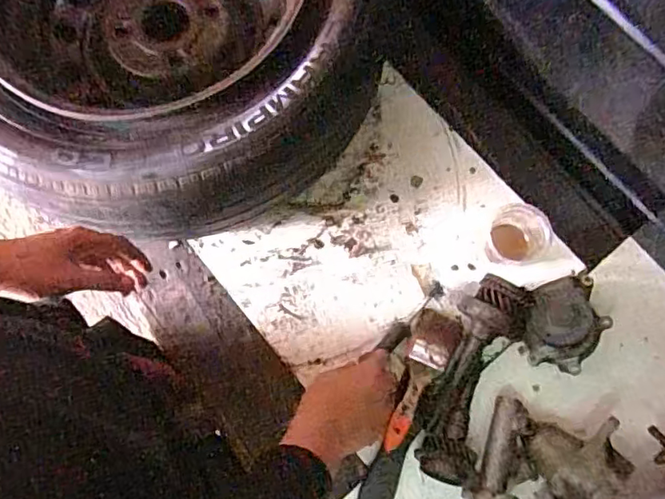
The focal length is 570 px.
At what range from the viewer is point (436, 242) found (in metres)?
0.721

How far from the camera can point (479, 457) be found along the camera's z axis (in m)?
0.620

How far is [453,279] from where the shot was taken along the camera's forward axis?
70.7cm

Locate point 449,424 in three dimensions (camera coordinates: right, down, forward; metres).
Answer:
(0.131, 0.196, 0.637)

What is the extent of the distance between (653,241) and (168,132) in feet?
1.915

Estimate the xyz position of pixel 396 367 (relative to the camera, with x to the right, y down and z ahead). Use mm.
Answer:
(73, 136, 655)

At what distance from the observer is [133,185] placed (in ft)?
1.837

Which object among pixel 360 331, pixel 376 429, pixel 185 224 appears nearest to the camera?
pixel 376 429

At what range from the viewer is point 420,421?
0.638 metres

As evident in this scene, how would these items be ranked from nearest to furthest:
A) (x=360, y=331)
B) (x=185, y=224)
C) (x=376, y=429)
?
(x=376, y=429), (x=185, y=224), (x=360, y=331)

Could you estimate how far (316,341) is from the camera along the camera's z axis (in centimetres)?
68.7

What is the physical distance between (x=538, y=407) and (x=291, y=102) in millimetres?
447

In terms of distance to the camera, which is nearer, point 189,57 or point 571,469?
point 571,469

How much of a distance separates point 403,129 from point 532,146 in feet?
0.559

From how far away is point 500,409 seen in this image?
0.648m

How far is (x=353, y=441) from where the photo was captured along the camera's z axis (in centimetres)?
55.9

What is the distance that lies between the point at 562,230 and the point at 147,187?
523 millimetres

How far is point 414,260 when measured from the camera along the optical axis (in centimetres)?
71.6

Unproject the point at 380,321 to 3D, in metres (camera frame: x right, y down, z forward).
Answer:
(0.058, 0.087, 0.692)

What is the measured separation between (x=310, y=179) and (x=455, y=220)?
19.9 centimetres

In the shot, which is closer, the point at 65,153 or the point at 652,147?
the point at 65,153

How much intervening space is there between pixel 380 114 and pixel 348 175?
98 millimetres
